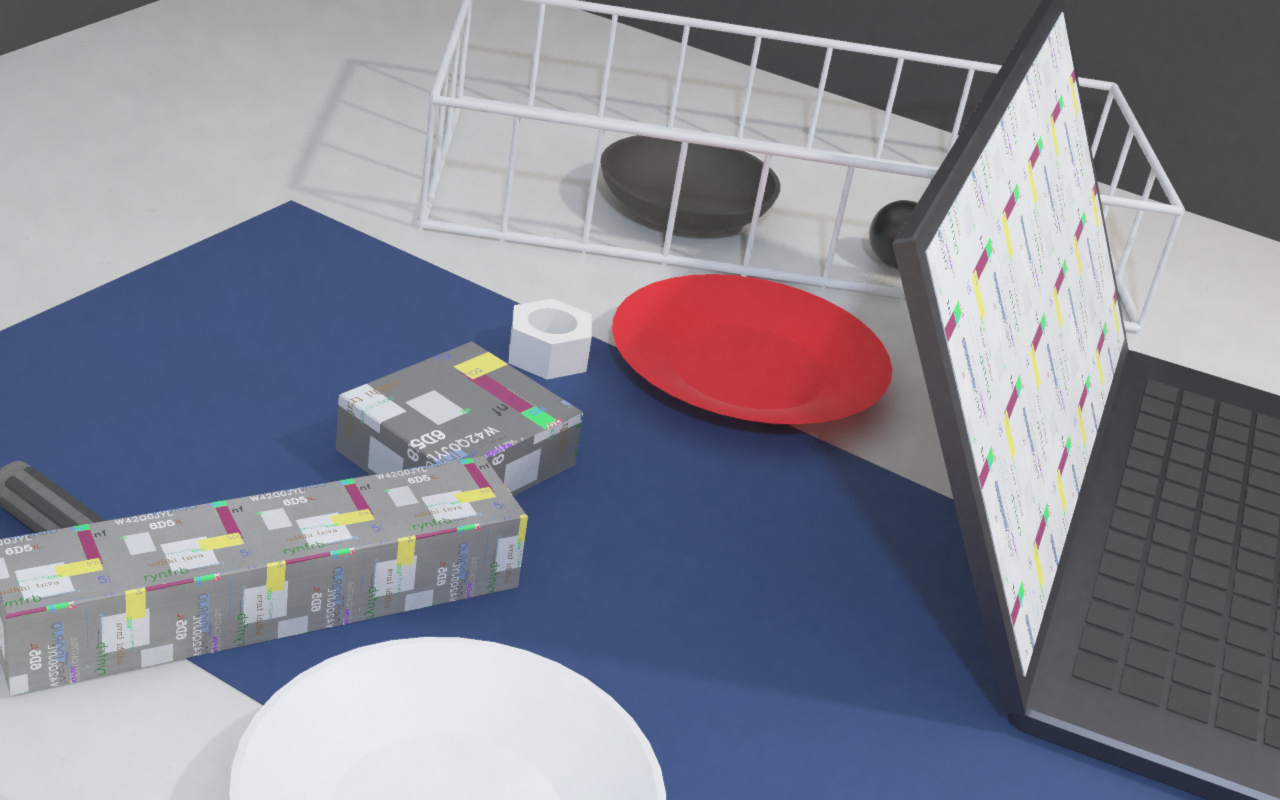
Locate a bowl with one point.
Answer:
(701,183)

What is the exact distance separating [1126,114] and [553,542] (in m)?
0.51

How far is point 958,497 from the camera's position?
628 mm

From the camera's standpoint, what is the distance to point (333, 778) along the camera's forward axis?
23.20 inches

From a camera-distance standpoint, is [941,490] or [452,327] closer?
[941,490]

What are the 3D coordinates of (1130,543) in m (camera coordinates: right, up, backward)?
(0.219, -0.064, -0.767)

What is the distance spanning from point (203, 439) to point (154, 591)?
15.1 cm

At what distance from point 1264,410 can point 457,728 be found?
48.8cm

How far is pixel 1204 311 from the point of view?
3.299ft

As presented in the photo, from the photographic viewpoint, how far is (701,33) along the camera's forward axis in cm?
123.6

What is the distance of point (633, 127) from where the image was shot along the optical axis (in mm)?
910

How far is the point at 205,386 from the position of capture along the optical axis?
78.6cm

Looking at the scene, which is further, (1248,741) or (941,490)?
(941,490)

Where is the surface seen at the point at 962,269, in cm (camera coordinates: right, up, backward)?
(12.0, 4.9, -63.7)

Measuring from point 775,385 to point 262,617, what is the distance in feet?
1.02

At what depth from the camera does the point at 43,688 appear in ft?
2.00

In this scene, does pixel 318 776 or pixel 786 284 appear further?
pixel 786 284

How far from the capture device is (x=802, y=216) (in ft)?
3.39
